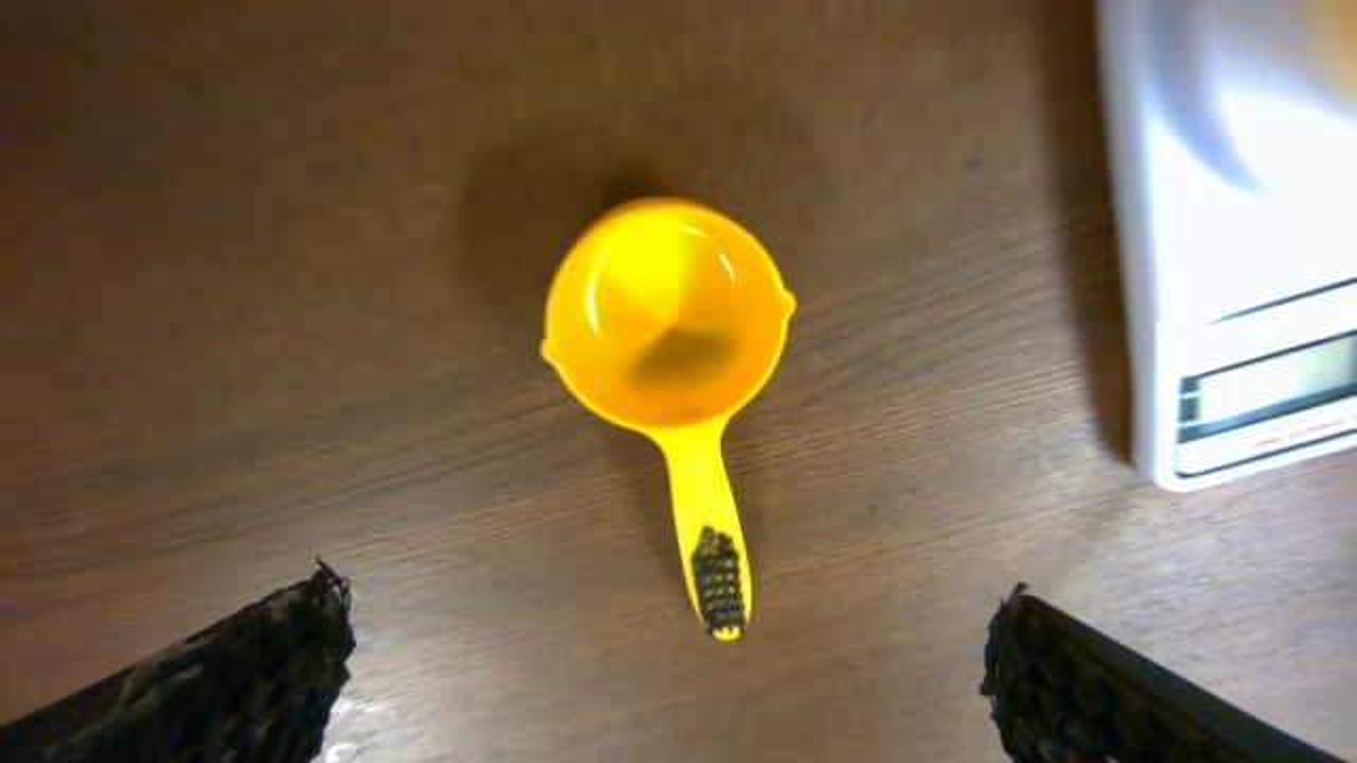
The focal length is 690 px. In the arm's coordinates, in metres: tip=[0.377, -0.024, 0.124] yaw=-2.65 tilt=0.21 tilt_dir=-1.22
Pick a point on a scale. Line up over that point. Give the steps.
Scale: pixel (1226, 71)
Where the gripper would land: (665, 405)
Error right in the image: about 0.140 m
Error up in the image: about 0.090 m
Image right, in the arm's axes = (cos(yaw), sin(yaw)) = (cos(-2.65), sin(-2.65)) = (-0.882, -0.472)
Image up, in the arm's axes = (-sin(yaw), cos(yaw)) = (0.472, -0.882)
Move = error right * image right + error up * image up = 0.140 * (-0.882, -0.472) + 0.090 * (0.472, -0.882) = (-0.081, -0.145) m
Target = tip + move = (0.377, -0.024) + (-0.081, -0.145) = (0.296, -0.169) m
Length of the move = sqrt((-0.081)^2 + (-0.145)^2) = 0.166 m
Lined up before the move (within 0.02 m)? 0.166 >= 0.02, so no
